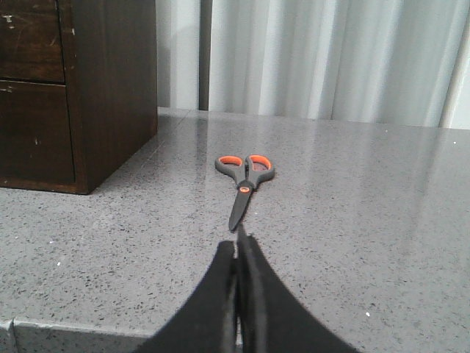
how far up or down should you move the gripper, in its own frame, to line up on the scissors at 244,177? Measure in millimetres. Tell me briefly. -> Move the gripper 91 mm down.
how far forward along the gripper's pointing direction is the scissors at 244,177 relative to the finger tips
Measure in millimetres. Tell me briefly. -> Roughly 303 mm.
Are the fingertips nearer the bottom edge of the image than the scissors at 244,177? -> Yes.
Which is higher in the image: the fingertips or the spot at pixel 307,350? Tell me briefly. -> The fingertips are higher in the image.
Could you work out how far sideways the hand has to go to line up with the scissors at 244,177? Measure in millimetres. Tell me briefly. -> 9 mm right, approximately.
